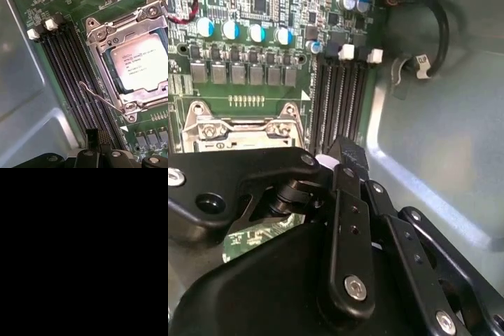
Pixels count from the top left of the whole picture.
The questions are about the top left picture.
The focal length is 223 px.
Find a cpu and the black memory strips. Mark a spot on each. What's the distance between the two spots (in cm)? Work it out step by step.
Cpu: pixel (142, 60), depth ≈ 18.0 cm
Black memory strips: pixel (68, 67), depth ≈ 20.8 cm
Difference across the image ≈ 6.2 cm
Depth difference = 20.8 − 18.0 = 2.8 cm
Total distance = √(difference across the image² + depth difference²) = √(6.2² + 2.8²) = 6.8 cm
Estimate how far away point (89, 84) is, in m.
0.208
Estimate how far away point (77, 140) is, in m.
0.229
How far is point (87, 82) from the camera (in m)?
0.208
